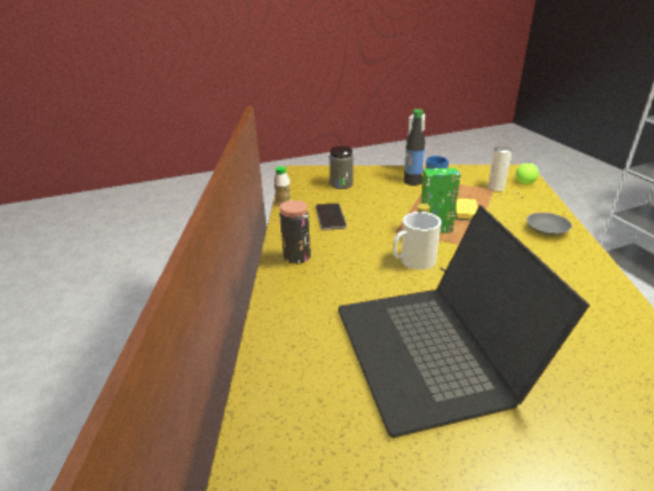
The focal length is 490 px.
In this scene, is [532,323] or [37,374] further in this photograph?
[37,374]

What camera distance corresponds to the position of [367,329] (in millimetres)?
973

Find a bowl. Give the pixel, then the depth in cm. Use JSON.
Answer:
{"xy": [549, 223], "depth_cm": 134.3}

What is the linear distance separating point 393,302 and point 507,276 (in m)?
0.26

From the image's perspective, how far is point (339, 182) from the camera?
5.108 feet

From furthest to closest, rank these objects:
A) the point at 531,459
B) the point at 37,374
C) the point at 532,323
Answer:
the point at 37,374
the point at 532,323
the point at 531,459

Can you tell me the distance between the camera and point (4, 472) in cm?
155.4

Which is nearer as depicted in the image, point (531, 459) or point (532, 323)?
point (531, 459)

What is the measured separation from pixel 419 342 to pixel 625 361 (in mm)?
396

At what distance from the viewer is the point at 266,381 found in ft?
2.89

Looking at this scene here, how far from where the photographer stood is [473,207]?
4.570ft

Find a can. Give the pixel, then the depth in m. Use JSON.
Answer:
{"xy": [499, 169], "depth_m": 1.497}

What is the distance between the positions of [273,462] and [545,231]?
36.35 inches

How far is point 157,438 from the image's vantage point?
73.1 centimetres

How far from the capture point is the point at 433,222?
3.882ft

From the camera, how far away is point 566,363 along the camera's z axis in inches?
34.90

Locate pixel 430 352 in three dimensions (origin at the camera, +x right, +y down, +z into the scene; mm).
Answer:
(198, 203, 909)

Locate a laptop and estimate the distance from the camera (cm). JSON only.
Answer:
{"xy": [464, 334], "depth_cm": 95.0}

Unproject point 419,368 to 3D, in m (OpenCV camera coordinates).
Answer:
(0.170, 0.225, 0.874)

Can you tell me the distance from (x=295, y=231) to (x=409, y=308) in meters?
0.33

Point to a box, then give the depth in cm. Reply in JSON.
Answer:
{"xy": [441, 194], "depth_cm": 125.8}
